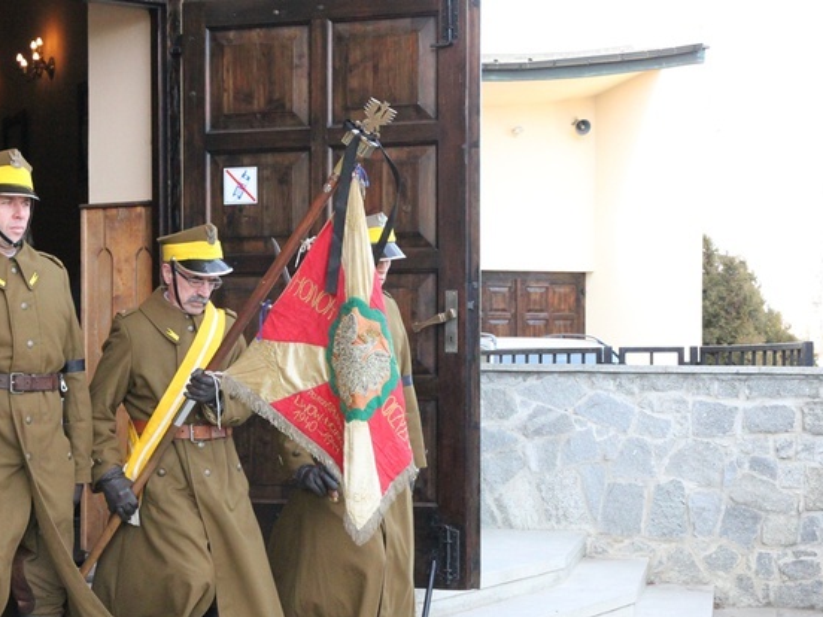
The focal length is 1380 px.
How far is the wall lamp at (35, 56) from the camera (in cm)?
1052.3
